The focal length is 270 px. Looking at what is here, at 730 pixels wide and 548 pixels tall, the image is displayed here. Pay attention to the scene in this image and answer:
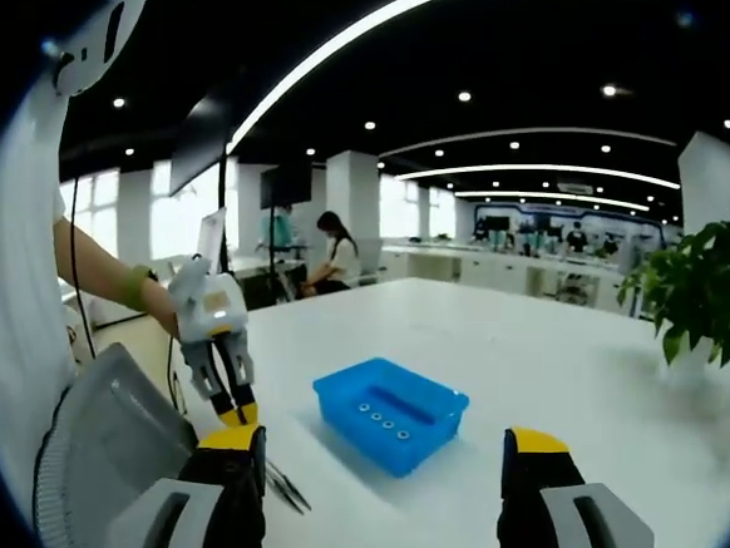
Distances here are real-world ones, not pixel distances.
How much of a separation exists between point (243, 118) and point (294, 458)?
378.5cm

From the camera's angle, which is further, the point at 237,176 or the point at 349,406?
the point at 237,176

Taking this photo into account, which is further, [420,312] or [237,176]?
[237,176]

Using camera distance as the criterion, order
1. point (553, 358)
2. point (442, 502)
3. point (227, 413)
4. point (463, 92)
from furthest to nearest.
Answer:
point (463, 92) > point (553, 358) > point (227, 413) > point (442, 502)

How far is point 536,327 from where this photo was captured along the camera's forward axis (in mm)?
616

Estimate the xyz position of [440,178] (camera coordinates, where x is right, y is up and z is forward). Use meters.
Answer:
(1.646, 2.162, 5.468)

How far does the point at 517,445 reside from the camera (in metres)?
0.101

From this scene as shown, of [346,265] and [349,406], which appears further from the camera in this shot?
[346,265]

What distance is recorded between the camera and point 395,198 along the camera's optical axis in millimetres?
5579

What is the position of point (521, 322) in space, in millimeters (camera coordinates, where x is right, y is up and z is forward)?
(450, -133, 659)

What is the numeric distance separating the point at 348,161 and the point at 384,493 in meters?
4.543

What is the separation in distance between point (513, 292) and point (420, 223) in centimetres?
345.3

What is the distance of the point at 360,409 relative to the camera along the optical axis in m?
0.327

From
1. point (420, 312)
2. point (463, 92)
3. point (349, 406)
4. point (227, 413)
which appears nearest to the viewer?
point (227, 413)

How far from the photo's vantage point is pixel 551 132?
2.692 metres

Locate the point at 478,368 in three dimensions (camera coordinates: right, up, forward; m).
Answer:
(0.210, -0.171, 0.434)

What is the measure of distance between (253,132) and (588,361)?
175.88 inches

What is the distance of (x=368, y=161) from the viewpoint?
4.417m

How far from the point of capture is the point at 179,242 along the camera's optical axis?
11.266 feet

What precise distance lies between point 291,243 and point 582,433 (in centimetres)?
201.8

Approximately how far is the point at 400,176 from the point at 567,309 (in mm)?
5195

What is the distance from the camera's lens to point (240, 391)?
0.252 m

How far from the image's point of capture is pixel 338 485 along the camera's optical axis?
0.202m
